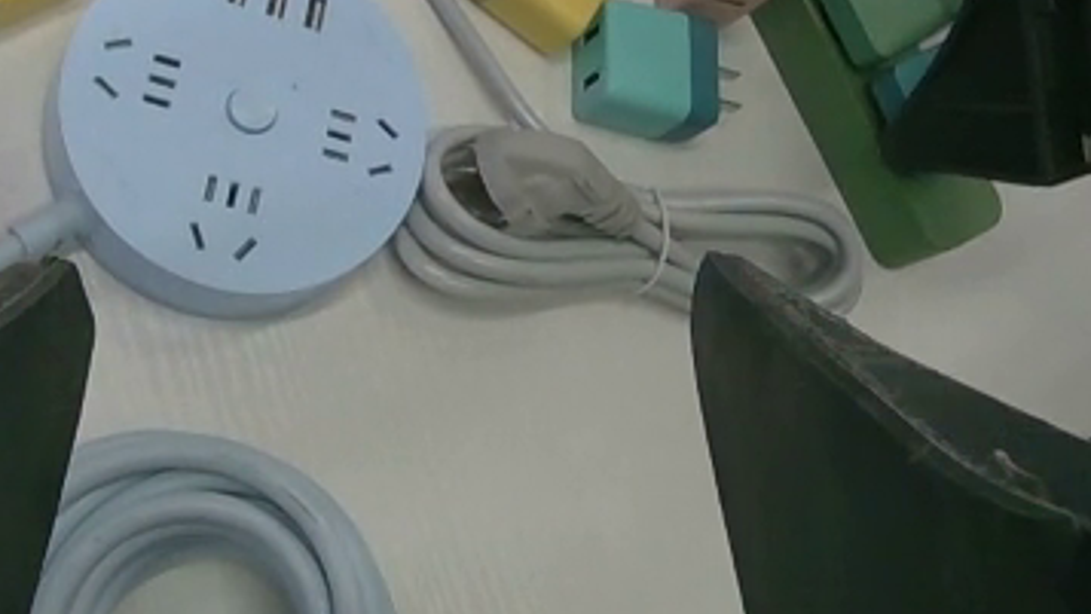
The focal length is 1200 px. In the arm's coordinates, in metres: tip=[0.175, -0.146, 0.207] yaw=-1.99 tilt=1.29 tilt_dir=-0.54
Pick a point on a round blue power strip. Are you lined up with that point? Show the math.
Round blue power strip: pixel (239, 102)
Going straight down, the gripper lands at: (143, 430)
Gap right in the picture ≈ 0.018 m
Gap up in the picture ≈ 0.092 m
Picture right, in the arm's axes = (cos(yaw), sin(yaw)) = (cos(-1.99), sin(-1.99)) = (-0.407, -0.913)
Picture up, in the arm's axes = (-sin(yaw), cos(yaw)) = (0.913, -0.407)
Move = gap right · picture right + gap up · picture up = 0.018 · (-0.407, -0.913) + 0.092 · (0.913, -0.407) = (0.077, -0.054) m
Goal = tip + move = (0.175, -0.146) + (0.077, -0.054) = (0.252, -0.200) m
Distance to move = √(0.077² + (-0.054)²) = 0.094 m
Lined up (within 0.02 m)? 0.094 ≥ 0.02, so no
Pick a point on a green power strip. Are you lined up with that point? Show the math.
Green power strip: pixel (912, 218)
Going straight down, the gripper lands at: (143, 430)
Gap right in the picture ≈ 0.267 m
Gap up in the picture ≈ 0.093 m
Picture right, in the arm's axes = (cos(yaw), sin(yaw)) = (cos(-1.99), sin(-1.99)) = (-0.407, -0.913)
Picture up, in the arm's axes = (-sin(yaw), cos(yaw)) = (0.913, -0.407)
Move = gap right · picture right + gap up · picture up = 0.267 · (-0.407, -0.913) + 0.093 · (0.913, -0.407) = (-0.024, -0.282) m
Goal = tip + move = (0.175, -0.146) + (-0.024, -0.282) = (0.151, -0.428) m
Distance to move = √((-0.024)² + (-0.282)²) = 0.283 m
Lined up (within 0.02 m)? 0.283 ≥ 0.02, so no
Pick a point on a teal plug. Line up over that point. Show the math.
Teal plug: pixel (646, 62)
Going straight down, the gripper lands at: (143, 430)
Gap right in the picture ≈ 0.156 m
Gap up in the picture ≈ 0.133 m
Picture right, in the arm's axes = (cos(yaw), sin(yaw)) = (cos(-1.99), sin(-1.99)) = (-0.407, -0.913)
Picture up, in the arm's axes = (-sin(yaw), cos(yaw)) = (0.913, -0.407)
Move = gap right · picture right + gap up · picture up = 0.156 · (-0.407, -0.913) + 0.133 · (0.913, -0.407) = (0.058, -0.197) m
Goal = tip + move = (0.175, -0.146) + (0.058, -0.197) = (0.233, -0.343) m
Distance to move = √(0.058² + (-0.197)²) = 0.205 m
Lined up to begin with (within 0.02 m)? 0.205 ≥ 0.02, so no
